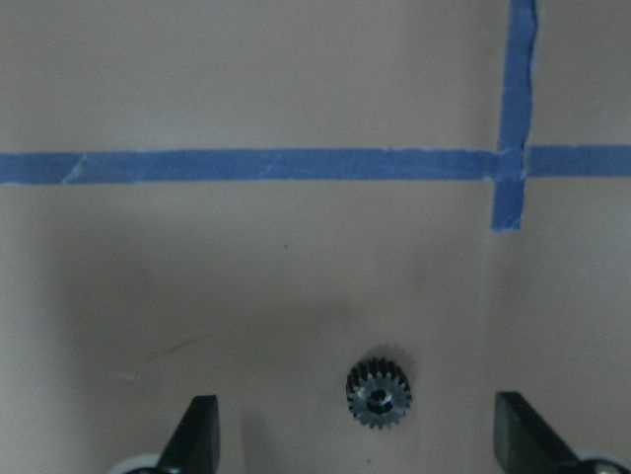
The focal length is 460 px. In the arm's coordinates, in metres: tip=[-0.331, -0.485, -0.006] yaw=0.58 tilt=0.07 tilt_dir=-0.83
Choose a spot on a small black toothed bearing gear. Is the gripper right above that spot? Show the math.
Small black toothed bearing gear: pixel (378, 385)
Where the gripper would land: (353, 403)
Gap right in the picture ≈ 0.009 m
Gap up in the picture ≈ 0.008 m
Picture right, in the arm's axes = (cos(yaw), sin(yaw)) = (cos(0.58), sin(0.58)) = (0.836, 0.548)
Picture up, in the arm's axes = (-sin(yaw), cos(yaw)) = (-0.548, 0.836)
Move = gap right * picture right + gap up * picture up = 0.009 * (0.836, 0.548) + 0.008 * (-0.548, 0.836) = (0.003, 0.012) m
Target = tip + move = (-0.331, -0.485) + (0.003, 0.012) = (-0.328, -0.473) m
Distance to move = sqrt(0.003^2 + 0.012^2) = 0.012 m
Lined up (within 0.02 m)? 0.012 < 0.02, so yes
